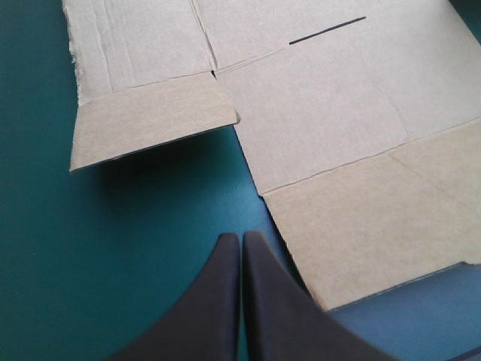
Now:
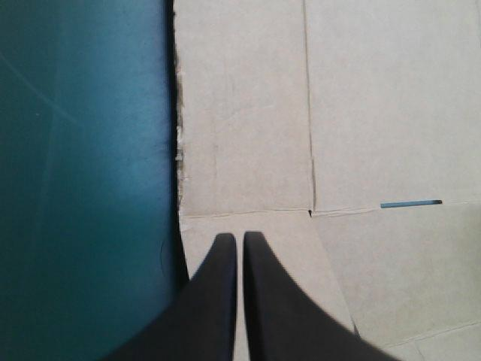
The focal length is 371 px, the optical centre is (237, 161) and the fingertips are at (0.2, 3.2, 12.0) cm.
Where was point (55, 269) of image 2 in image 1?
out of view
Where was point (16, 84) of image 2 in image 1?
out of view
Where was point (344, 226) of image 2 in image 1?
[253, 72]
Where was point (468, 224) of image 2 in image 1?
[414, 24]
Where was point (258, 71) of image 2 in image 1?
out of view
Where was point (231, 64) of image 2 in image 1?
out of view
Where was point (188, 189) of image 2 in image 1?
[83, 79]
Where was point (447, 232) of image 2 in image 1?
[386, 40]
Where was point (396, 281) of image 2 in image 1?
[333, 100]
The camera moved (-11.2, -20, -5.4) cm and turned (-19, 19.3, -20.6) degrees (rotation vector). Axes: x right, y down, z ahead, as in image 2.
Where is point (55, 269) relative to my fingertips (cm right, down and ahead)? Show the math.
Match in image 1: out of view, so can't triangulate
Depth: about 21.2 cm
Right of the camera: about -10.2 cm
Down from the camera: about 6.1 cm
From the fingertips = (right, down, depth) - fingertips = (-10.2, 6.1, 21.2) - (0.2, 3.2, 12.0) = (-10.4, 2.9, 9.2) cm
Between the fingers? no
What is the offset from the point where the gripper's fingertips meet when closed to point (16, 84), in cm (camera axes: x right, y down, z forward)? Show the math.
Match in image 1: out of view, so can't triangulate
Depth: about 21.2 cm
Right of the camera = (x - centre x) * depth / focal length = (16 - 237) * 21.2 / 371 = -12.6 cm
Down from the camera = (y - centre y) * depth / focal length = (84 - 161) * 21.2 / 371 = -4.4 cm
From the fingertips = (right, down, depth) - fingertips = (-12.6, -4.4, 21.2) - (0.2, 3.2, 12.0) = (-12.8, -7.6, 9.2) cm
Between the fingers? no
